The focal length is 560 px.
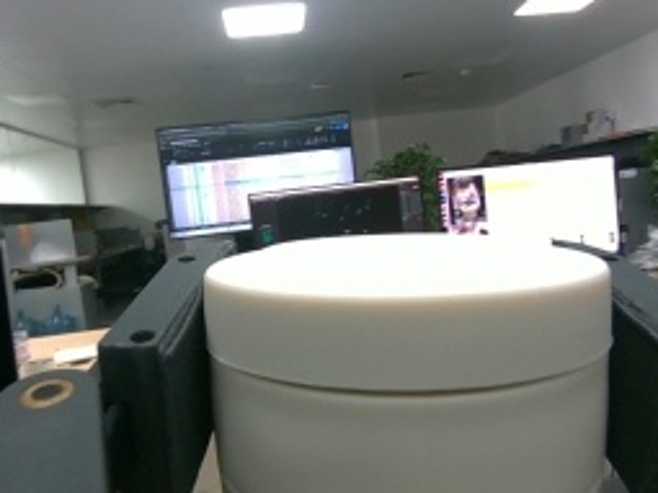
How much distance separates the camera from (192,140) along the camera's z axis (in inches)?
150.99

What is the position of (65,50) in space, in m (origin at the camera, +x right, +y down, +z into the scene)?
(-1.733, -1.295, 3.705)

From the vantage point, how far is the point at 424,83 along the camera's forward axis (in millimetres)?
5090

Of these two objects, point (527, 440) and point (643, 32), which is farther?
point (643, 32)

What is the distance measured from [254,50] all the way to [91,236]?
88.71 inches

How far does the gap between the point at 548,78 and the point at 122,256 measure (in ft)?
14.474

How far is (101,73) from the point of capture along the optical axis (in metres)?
4.137

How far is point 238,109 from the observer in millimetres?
5145

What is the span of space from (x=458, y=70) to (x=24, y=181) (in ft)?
12.790

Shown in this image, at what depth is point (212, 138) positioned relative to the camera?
3858 mm

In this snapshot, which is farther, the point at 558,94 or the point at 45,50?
the point at 558,94

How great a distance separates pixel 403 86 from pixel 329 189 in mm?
3690

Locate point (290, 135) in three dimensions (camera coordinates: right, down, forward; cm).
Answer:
(-27.5, -80.0, 403.9)

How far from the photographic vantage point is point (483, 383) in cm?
6.2

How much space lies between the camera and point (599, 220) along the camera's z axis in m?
1.644

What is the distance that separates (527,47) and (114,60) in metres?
3.225

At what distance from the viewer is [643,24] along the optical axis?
4319mm

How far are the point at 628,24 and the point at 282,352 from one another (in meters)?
5.143

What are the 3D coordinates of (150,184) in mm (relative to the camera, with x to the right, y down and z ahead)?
(-1681, -588, 5341)

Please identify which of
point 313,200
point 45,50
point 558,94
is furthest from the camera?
point 558,94

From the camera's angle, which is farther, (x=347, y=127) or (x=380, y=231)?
(x=347, y=127)

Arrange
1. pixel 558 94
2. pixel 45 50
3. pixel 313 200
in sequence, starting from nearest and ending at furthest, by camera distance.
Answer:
pixel 313 200, pixel 45 50, pixel 558 94

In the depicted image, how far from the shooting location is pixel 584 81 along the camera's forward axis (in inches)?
201.96
